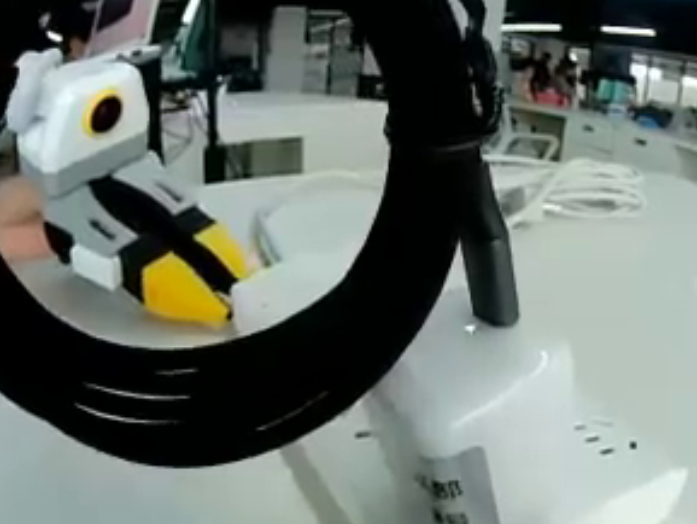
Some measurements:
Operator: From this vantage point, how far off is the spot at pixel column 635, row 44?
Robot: roughly 4.35 m
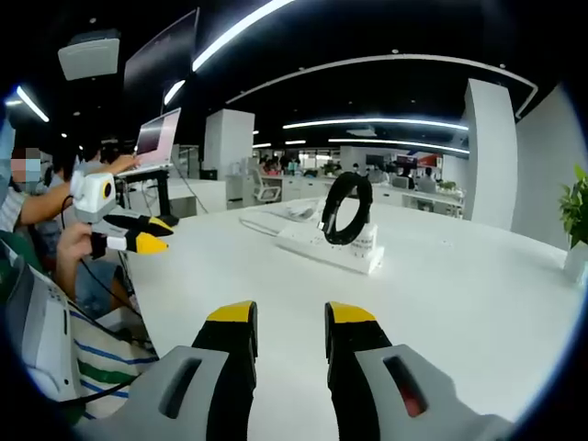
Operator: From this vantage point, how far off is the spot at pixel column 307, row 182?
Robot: roughly 2.98 m
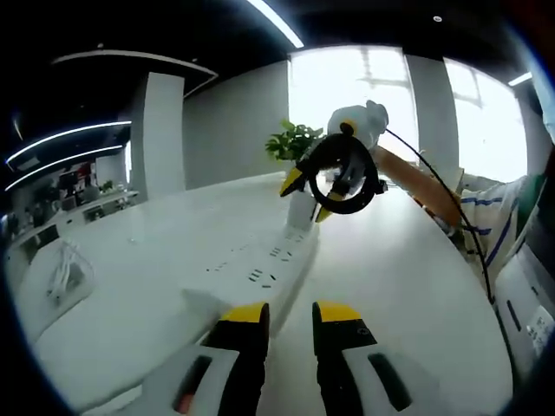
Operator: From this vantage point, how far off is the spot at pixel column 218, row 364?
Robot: roughly 0.05 m
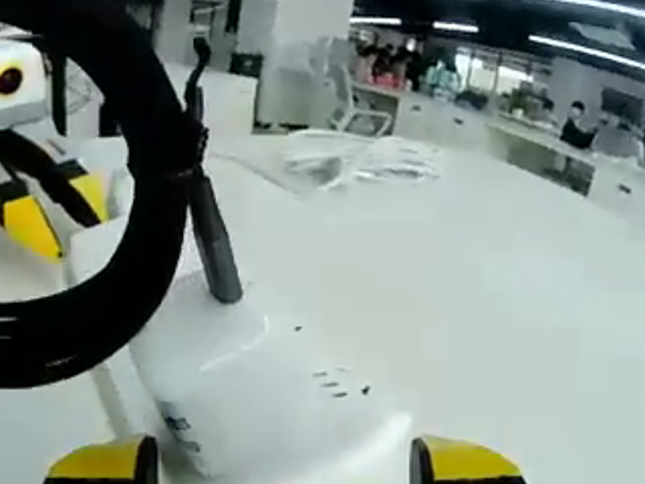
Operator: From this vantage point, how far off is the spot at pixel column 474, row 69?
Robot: roughly 4.87 m
